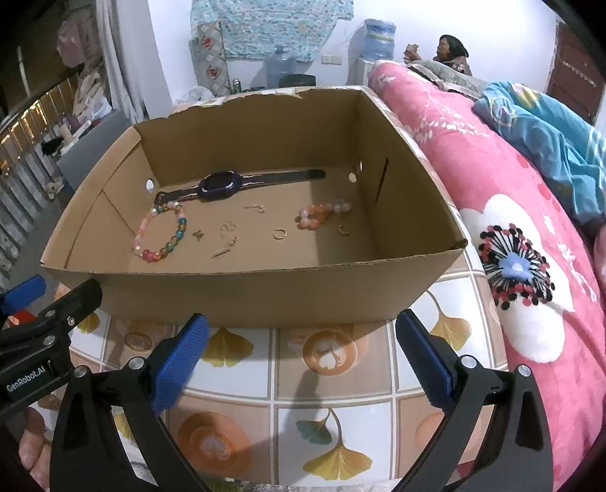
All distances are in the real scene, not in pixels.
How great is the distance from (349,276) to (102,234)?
25.4cm

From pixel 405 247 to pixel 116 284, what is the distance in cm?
19.7

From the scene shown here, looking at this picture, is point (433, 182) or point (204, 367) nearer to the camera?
point (433, 182)

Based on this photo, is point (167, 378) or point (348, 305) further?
point (348, 305)

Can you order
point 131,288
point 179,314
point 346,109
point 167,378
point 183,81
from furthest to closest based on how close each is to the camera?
point 183,81 > point 346,109 > point 179,314 > point 131,288 > point 167,378

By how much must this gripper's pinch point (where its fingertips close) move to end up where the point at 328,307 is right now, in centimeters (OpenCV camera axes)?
(1.7, -0.1, 1.1)

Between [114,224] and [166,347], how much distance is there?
0.733 ft

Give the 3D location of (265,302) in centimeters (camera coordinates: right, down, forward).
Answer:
(-1.9, 2.9, 12.8)

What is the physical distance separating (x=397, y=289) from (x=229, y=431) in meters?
0.167

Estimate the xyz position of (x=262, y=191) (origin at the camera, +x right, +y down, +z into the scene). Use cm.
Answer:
(-4.6, -7.3, 27.7)

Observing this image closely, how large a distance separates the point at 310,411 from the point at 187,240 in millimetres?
213

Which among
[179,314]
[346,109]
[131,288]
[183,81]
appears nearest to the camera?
[131,288]

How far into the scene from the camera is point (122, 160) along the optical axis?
21.1 centimetres

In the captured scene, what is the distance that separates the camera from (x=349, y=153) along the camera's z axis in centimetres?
28.0

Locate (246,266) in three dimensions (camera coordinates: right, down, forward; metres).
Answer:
(-0.051, 0.015, 0.220)

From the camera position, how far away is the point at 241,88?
1.710 metres

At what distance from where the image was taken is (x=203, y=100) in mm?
1483

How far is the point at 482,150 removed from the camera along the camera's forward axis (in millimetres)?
289

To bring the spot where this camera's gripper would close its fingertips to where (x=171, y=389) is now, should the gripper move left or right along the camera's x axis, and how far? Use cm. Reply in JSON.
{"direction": "left", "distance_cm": 4.6}

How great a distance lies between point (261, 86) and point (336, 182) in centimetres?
202.5

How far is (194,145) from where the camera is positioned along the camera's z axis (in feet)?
0.859

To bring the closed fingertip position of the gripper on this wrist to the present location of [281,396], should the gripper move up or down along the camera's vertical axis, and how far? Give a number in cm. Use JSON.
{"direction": "down", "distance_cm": 7.8}

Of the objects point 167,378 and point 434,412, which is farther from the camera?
point 434,412

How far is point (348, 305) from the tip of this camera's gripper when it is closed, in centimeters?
3.1

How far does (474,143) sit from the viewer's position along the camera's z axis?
0.300 meters

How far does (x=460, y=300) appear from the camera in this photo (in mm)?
173

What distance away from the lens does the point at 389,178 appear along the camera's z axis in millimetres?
177
